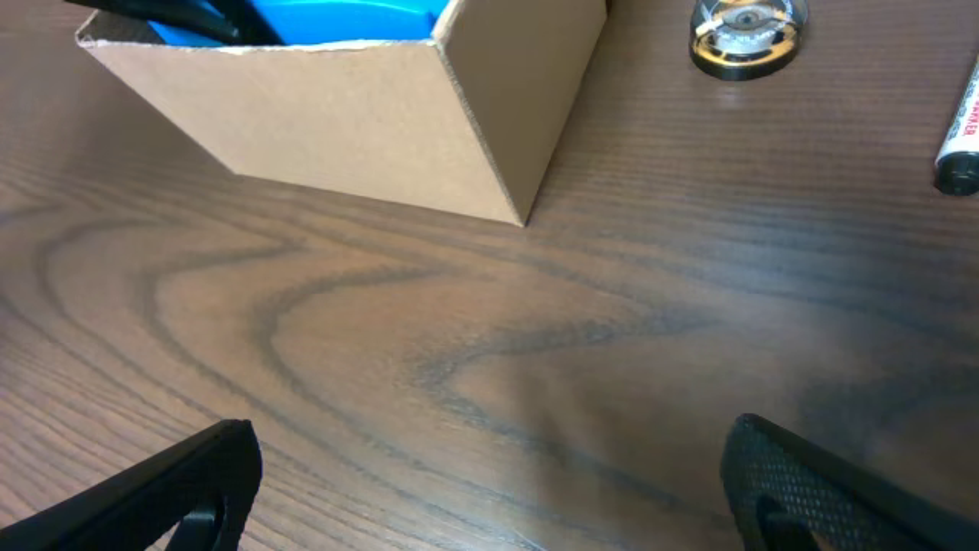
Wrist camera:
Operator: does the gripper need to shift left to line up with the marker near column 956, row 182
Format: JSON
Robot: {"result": false}
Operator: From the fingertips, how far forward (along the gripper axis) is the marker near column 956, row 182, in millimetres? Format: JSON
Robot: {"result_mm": 94}
